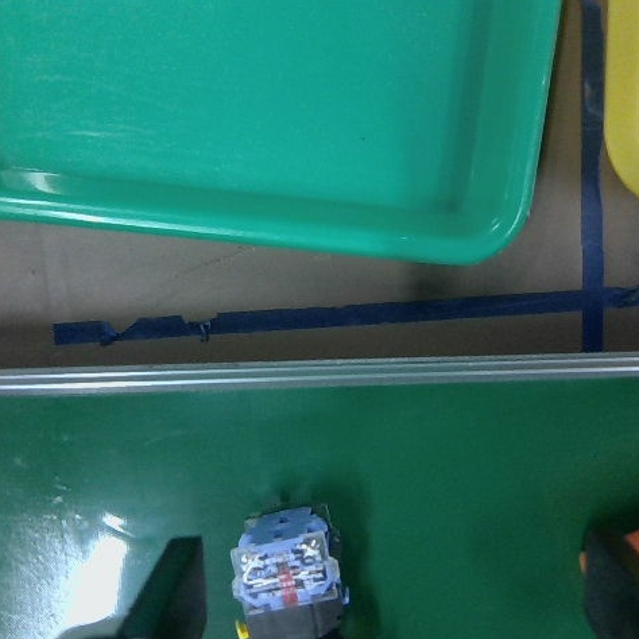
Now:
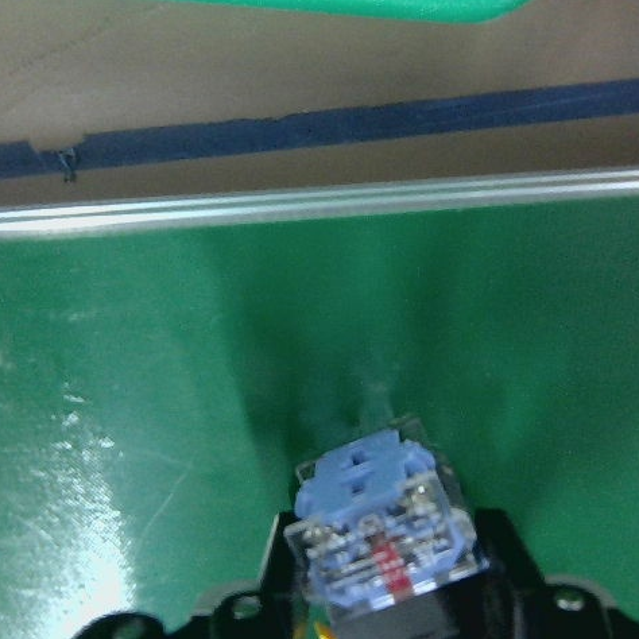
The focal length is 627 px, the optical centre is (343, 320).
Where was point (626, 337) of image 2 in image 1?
[550, 460]
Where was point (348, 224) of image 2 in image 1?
[390, 389]
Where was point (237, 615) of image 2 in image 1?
on the gripper
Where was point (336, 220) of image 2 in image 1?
[383, 386]
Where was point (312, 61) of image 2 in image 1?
[364, 275]
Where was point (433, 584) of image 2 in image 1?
moved
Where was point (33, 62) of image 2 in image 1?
[191, 270]
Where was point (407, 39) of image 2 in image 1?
[424, 264]
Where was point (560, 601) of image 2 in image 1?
on the gripper
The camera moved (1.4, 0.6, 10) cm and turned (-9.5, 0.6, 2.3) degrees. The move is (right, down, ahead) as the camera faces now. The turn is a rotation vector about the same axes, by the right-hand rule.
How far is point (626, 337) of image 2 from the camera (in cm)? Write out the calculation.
Match in image 1: (550, 460)
Lens distortion: small
Without the rotation = (550, 460) rotated by (9.5, -0.6, -2.3) degrees = (542, 346)
Parallax in x = 542 - 626 = -84 px
Pixels from centre = 542 - 343 = 199 px
Depth = (focal length * move right - pixels from centre * move ahead) / parallax = (627 * 1.4 - 199 * 10) / (-84) = (877.8 - 1990) / (-84) = -1112.2 / (-84) = 13.2 cm
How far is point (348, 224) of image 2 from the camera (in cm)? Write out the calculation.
Match in image 1: (390, 389)
Lens distortion: small
Without the rotation = (390, 389) rotated by (9.5, -0.6, -2.3) degrees = (384, 283)
Parallax in y = 283 - 224 = 59 px
Pixels from centre = 283 - 320 = -37 px
Depth = (focal length * move down - pixels from centre * move ahead) / parallax = (627 * 0.6 - (-37) * 10) / 59 = (376.2 - (-370)) / 59 = 746.2 / 59 = 12.6 cm
